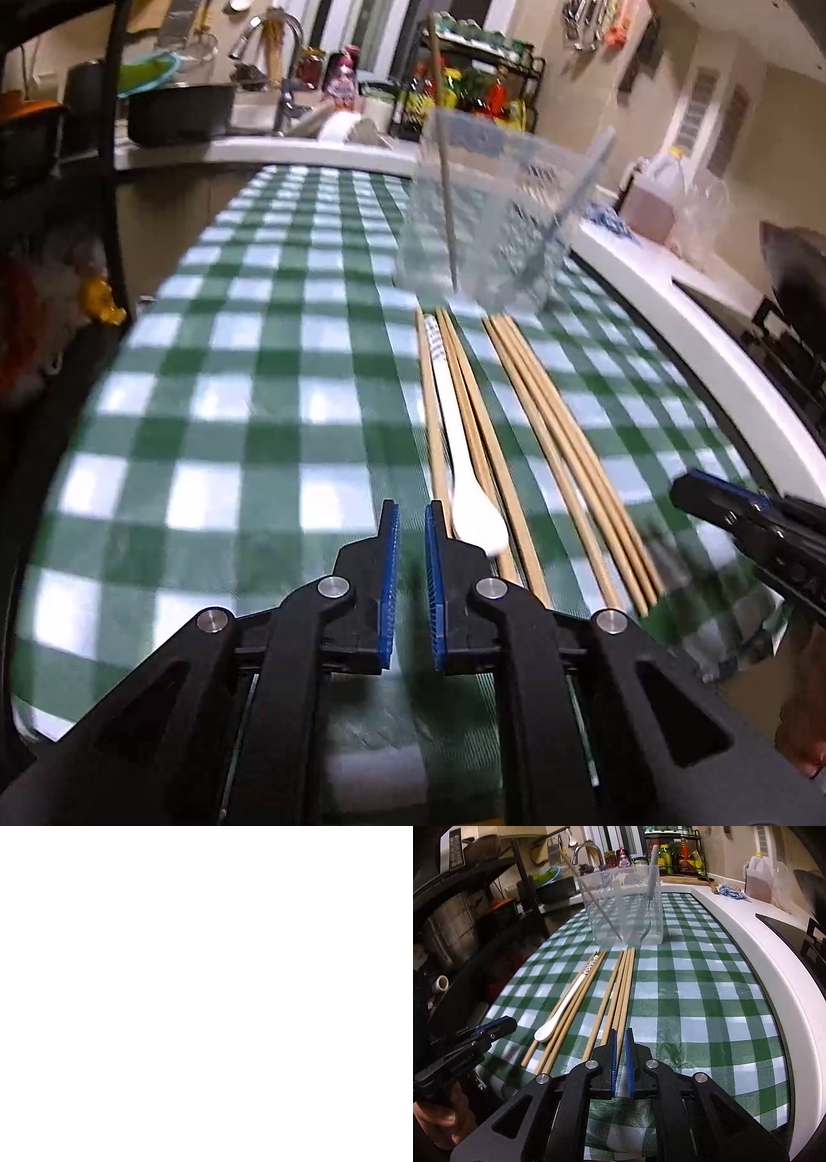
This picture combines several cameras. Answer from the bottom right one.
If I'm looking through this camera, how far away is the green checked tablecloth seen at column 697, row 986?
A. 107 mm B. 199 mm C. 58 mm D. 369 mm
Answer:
B.
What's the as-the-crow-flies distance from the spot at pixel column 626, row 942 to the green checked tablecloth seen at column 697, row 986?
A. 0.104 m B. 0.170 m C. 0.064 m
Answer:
B.
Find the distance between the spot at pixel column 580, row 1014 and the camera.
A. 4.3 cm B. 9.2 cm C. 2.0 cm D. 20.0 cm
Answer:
D.
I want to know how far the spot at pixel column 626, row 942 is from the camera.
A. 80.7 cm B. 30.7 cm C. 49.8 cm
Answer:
B.
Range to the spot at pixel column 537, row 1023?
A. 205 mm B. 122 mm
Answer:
A.
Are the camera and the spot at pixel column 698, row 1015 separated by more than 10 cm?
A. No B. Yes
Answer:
B.
